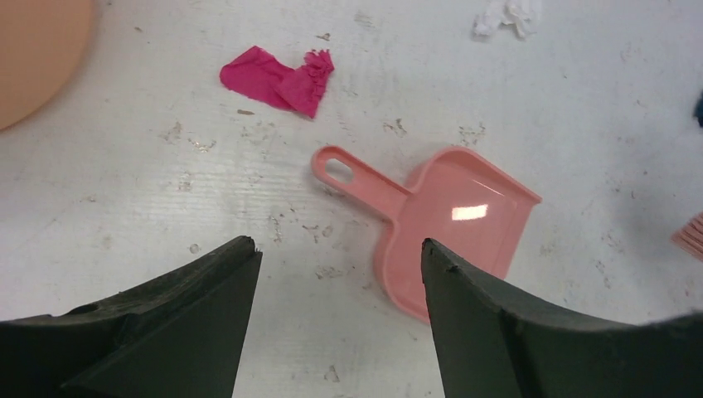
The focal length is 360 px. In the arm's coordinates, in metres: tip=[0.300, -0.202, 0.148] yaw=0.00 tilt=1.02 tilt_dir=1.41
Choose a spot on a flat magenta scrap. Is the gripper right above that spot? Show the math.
Flat magenta scrap: at (277, 79)
Going straight down, the gripper lands at: (301, 244)
Error right in the picture ≈ -0.022 m
Error up in the picture ≈ 0.129 m
Picture right, in the arm's axes = (cos(yaw), sin(yaw)) = (cos(0.00), sin(0.00)) = (1.000, 0.000)
Picture up, in the arm's axes = (-sin(yaw), cos(yaw)) = (0.000, 1.000)
Move = error right · picture right + error up · picture up = -0.022 · (1.000, 0.000) + 0.129 · (0.000, 1.000) = (-0.022, 0.129) m
Target = tip + move = (0.300, -0.202) + (-0.022, 0.129) = (0.278, -0.073) m
Distance to move = √((-0.022)² + 0.129²) = 0.131 m
Lined up (within 0.02 m)? 0.131 ≥ 0.02, so no
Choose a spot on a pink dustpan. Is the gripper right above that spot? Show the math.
Pink dustpan: at (452, 225)
Going straight down, the gripper lands at: (301, 244)
Error right in the picture ≈ 0.129 m
Error up in the picture ≈ 0.016 m
Picture right, in the arm's axes = (cos(yaw), sin(yaw)) = (cos(0.00), sin(0.00)) = (1.000, 0.000)
Picture up, in the arm's axes = (-sin(yaw), cos(yaw)) = (0.000, 1.000)
Move = error right · picture right + error up · picture up = 0.129 · (1.000, 0.000) + 0.016 · (0.000, 1.000) = (0.129, 0.016) m
Target = tip + move = (0.300, -0.202) + (0.129, 0.016) = (0.429, -0.186) m
Distance to move = √(0.129² + 0.016²) = 0.130 m
Lined up (within 0.02 m)? 0.130 ≥ 0.02, so no
